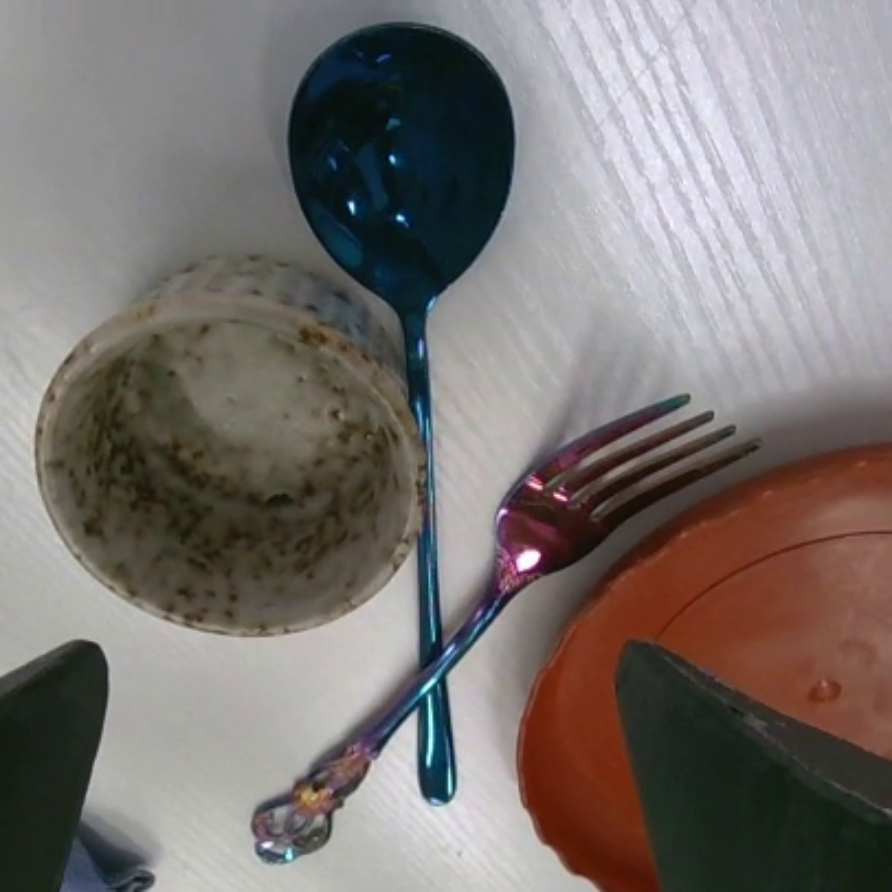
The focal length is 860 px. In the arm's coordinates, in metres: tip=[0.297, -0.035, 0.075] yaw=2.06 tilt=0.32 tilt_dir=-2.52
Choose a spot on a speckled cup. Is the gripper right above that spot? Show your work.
Speckled cup: pixel (231, 451)
Where the gripper would land: (365, 572)
Error right in the image ≈ -0.031 m
Error up in the image ≈ 0.010 m
Image right, in the arm's axes = (cos(yaw), sin(yaw)) = (cos(2.06), sin(2.06)) = (-0.470, 0.883)
Image up, in the arm's axes = (-sin(yaw), cos(yaw)) = (-0.883, -0.470)
Move = error right * image right + error up * image up = -0.031 * (-0.470, 0.883) + 0.010 * (-0.883, -0.470) = (0.006, -0.032) m
Goal = tip + move = (0.297, -0.035) + (0.006, -0.032) = (0.303, -0.067) m
Distance to move = sqrt(0.006^2 + (-0.032)^2) = 0.033 m
Lined up (within 0.02 m)? 0.033 >= 0.02, so no
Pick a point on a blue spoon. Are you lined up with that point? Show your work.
Blue spoon: pixel (403, 137)
Where the gripper would land: (365, 572)
Error right in the image ≈ 0.005 m
Error up in the image ≈ 0.077 m
Image right, in the arm's axes = (cos(yaw), sin(yaw)) = (cos(2.06), sin(2.06)) = (-0.470, 0.883)
Image up, in the arm's axes = (-sin(yaw), cos(yaw)) = (-0.883, -0.470)
Move = error right * image right + error up * image up = 0.005 * (-0.470, 0.883) + 0.077 * (-0.883, -0.470) = (-0.070, -0.032) m
Goal = tip + move = (0.297, -0.035) + (-0.070, -0.032) = (0.227, -0.067) m
Distance to move = sqrt((-0.070)^2 + (-0.032)^2) = 0.077 m
Lined up (within 0.02 m)? 0.077 >= 0.02, so no
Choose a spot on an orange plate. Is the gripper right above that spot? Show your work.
Orange plate: pixel (879, 592)
Where the gripper would land: (365, 572)
Error right in the image ≈ 0.129 m
Error up in the image ≈ -0.029 m
Image right, in the arm's axes = (cos(yaw), sin(yaw)) = (cos(2.06), sin(2.06)) = (-0.470, 0.883)
Image up, in the arm's axes = (-sin(yaw), cos(yaw)) = (-0.883, -0.470)
Move = error right * image right + error up * image up = 0.129 * (-0.470, 0.883) + (-0.029) * (-0.883, -0.470) = (-0.035, 0.128) m
Goal = tip + move = (0.297, -0.035) + (-0.035, 0.128) = (0.262, 0.093) m
Distance to move = sqrt((-0.035)^2 + 0.128^2) = 0.133 m
Lined up (within 0.02 m)? 0.133 >= 0.02, so no
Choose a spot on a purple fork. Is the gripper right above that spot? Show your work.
Purple fork: pixel (572, 499)
Where the gripper would land: (365, 572)
Error right in the image ≈ 0.046 m
Error up in the image ≈ -0.002 m
Image right, in the arm's axes = (cos(yaw), sin(yaw)) = (cos(2.06), sin(2.06)) = (-0.470, 0.883)
Image up, in the arm's axes = (-sin(yaw), cos(yaw)) = (-0.883, -0.470)
Move = error right * image right + error up * image up = 0.046 * (-0.470, 0.883) + (-0.002) * (-0.883, -0.470) = (-0.020, 0.042) m
Goal = tip + move = (0.297, -0.035) + (-0.020, 0.042) = (0.277, 0.007) m
Distance to move = sqrt((-0.020)^2 + 0.042^2) = 0.047 m
Lined up (within 0.02 m)? 0.047 >= 0.02, so no
